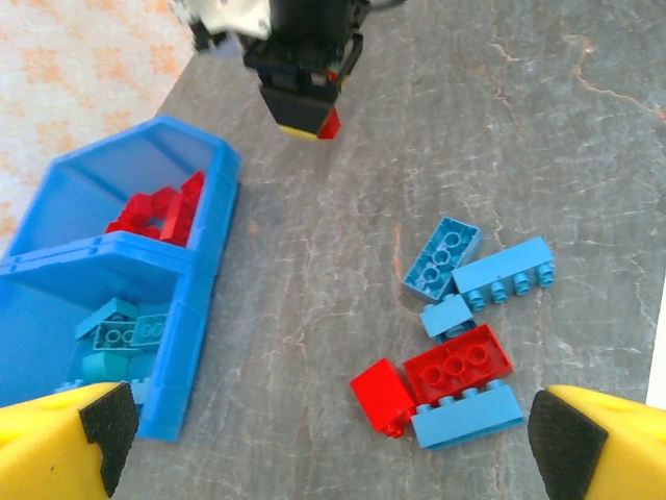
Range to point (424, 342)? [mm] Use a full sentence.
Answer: The range from the camera to point (424, 342) is 309 millimeters.
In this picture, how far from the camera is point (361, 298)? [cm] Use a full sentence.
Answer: From where the picture was taken, point (361, 298) is about 35.1 centimeters away.
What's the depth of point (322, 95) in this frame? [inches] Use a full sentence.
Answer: Seen from the camera, point (322, 95) lies at a depth of 12.1 inches.
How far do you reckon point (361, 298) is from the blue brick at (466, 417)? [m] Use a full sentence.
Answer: Taking depth into account, point (361, 298) and the blue brick at (466, 417) are 0.133 meters apart.
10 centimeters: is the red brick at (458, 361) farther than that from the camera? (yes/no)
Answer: yes
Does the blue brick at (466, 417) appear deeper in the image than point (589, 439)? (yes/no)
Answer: yes
